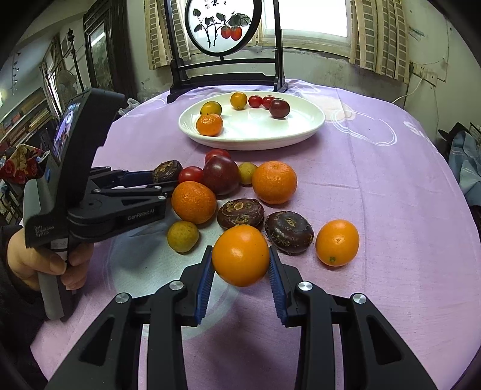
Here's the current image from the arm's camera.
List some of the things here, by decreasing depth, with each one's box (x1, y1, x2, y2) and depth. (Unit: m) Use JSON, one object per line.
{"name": "red cherry tomato", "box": [248, 95, 263, 108], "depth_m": 0.354}
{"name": "green yellow small fruit", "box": [230, 92, 248, 110], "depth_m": 0.346}
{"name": "red cherry tomato", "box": [262, 95, 275, 110], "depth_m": 0.343}
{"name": "green yellow small fruit", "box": [200, 101, 222, 115], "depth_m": 0.307}
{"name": "white oval plate", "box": [178, 91, 325, 151], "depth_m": 0.298}
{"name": "red cherry tomato", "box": [204, 149, 231, 163], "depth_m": 0.218}
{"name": "green yellow small fruit", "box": [238, 162, 258, 185], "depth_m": 0.201}
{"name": "green yellow small fruit", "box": [167, 221, 199, 253], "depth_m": 0.152}

